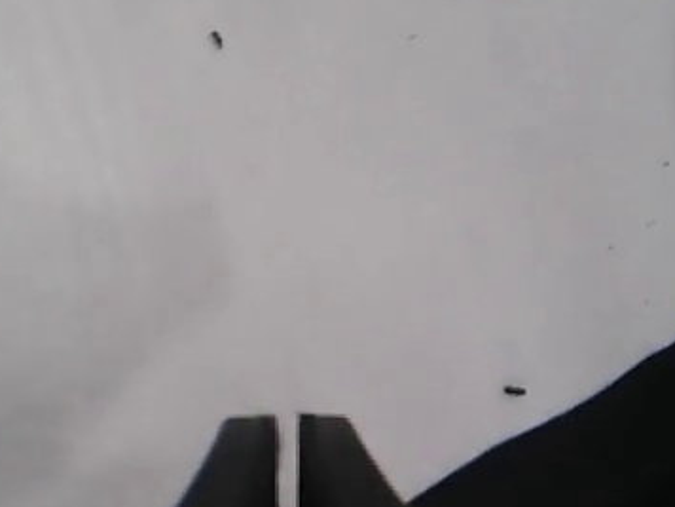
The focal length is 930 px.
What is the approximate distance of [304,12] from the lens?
22.0 cm

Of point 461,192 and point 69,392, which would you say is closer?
point 69,392

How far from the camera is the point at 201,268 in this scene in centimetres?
19.6

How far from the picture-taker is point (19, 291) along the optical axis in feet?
0.55

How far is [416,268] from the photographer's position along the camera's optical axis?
241 mm

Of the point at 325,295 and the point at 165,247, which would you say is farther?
the point at 325,295

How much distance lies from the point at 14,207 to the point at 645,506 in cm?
22.2

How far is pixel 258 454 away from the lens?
4.04 inches

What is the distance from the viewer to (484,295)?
258 mm

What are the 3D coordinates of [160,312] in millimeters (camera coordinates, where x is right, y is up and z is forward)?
(-36, -12, 188)

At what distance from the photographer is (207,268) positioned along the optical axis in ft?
0.64

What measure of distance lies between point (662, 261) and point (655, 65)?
67 millimetres

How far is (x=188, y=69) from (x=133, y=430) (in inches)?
2.98

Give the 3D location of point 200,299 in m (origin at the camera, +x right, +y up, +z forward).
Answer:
(-0.029, -0.010, 0.195)

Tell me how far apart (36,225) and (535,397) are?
157 millimetres

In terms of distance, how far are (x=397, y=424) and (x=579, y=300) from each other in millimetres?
86

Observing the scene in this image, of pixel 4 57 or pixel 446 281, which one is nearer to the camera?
pixel 4 57

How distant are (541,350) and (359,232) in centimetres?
7.9

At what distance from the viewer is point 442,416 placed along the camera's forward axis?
0.802ft

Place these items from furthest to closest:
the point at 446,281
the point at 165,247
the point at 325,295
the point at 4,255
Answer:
the point at 446,281 → the point at 325,295 → the point at 165,247 → the point at 4,255

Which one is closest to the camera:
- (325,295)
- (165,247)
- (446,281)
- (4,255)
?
(4,255)

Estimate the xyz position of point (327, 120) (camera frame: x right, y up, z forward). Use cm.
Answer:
(-0.3, 3.2, 22.3)

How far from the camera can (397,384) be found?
23.4cm
